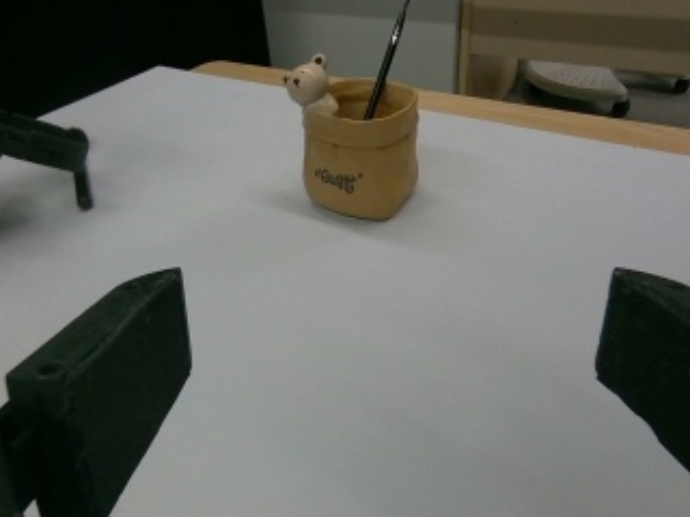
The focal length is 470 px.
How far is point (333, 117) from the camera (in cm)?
29.2
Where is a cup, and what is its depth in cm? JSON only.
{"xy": [361, 151], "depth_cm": 29.7}
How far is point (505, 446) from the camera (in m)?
0.201
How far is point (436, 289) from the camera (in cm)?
27.7
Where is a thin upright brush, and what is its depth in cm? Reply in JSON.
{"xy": [389, 54], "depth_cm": 32.3}
